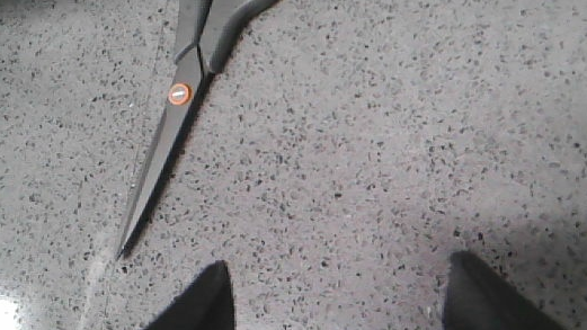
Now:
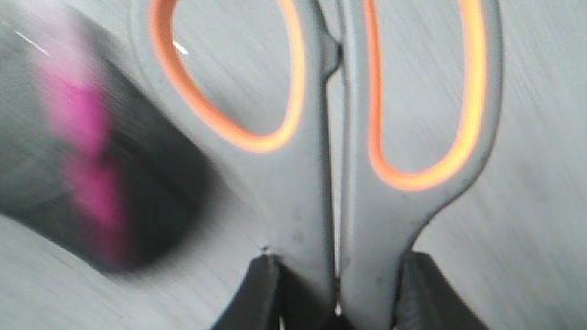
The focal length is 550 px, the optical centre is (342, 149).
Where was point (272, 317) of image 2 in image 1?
on the gripper
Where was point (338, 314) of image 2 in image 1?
moved
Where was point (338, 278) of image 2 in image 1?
moved
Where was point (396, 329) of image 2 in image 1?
on the gripper
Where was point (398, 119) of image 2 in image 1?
out of view
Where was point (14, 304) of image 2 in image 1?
out of view
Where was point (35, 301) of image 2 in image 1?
out of view
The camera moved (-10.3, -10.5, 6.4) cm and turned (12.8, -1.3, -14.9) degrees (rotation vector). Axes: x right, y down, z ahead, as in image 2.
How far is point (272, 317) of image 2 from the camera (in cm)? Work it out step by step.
Same point in image 1: it moves with the camera, so can't triangulate
Estimated depth ≈ 9.0 cm
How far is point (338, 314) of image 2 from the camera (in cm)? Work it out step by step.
Same point in image 1: it moved, so can't triangulate
Estimated depth ≈ 10.9 cm
